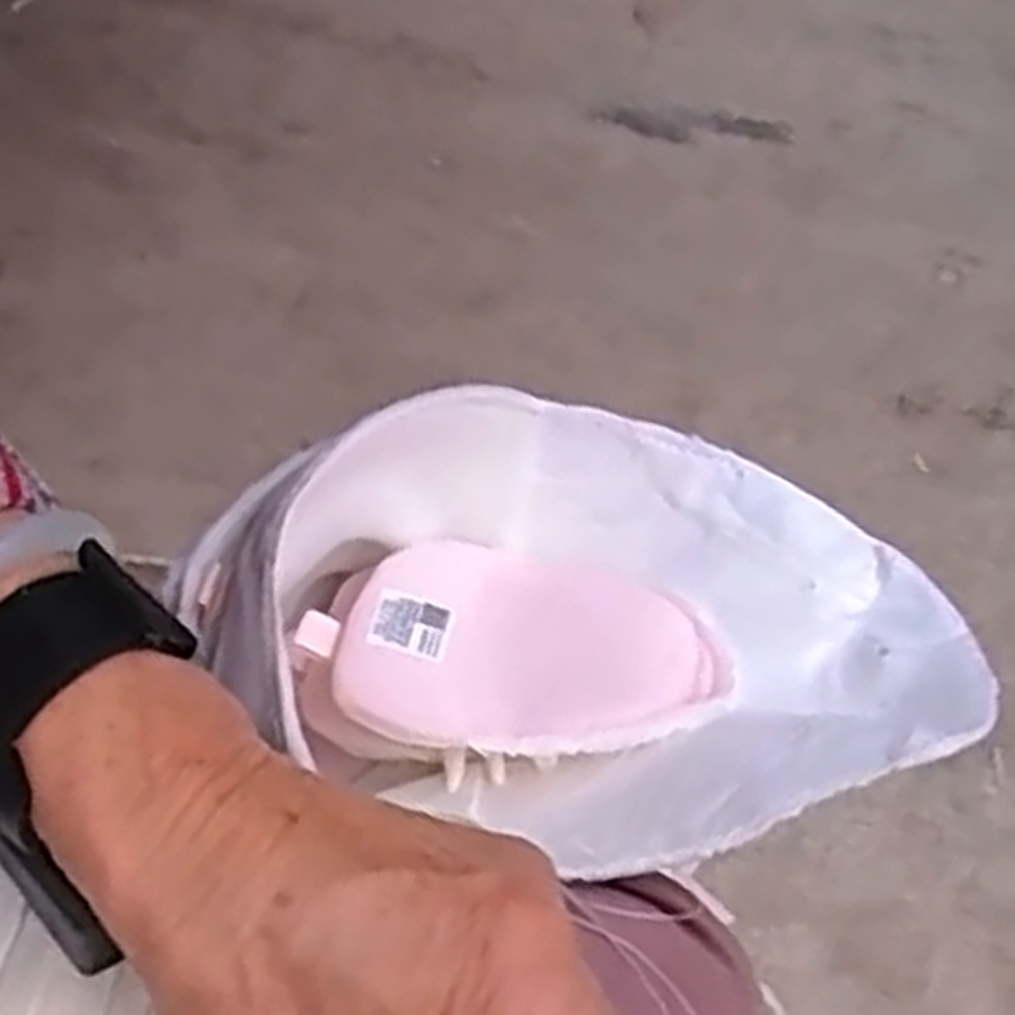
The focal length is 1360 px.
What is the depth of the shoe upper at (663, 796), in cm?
41.8
